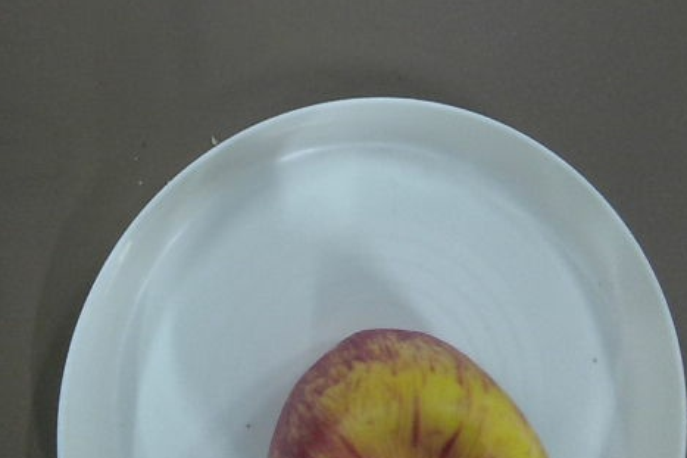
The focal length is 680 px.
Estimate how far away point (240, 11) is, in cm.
22.3
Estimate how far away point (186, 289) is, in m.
0.21
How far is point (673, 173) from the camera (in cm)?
23.5
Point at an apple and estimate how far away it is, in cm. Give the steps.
Position in the image: (396, 411)
Edge pixels: (283, 410), (518, 410)
Apparent size = 518 - 283 = 235 px
Real size ≈ 5.9 cm
Distance from the camera = focal length * real size / apparent size = 680 * 5.9 / 235 = 17.1 cm
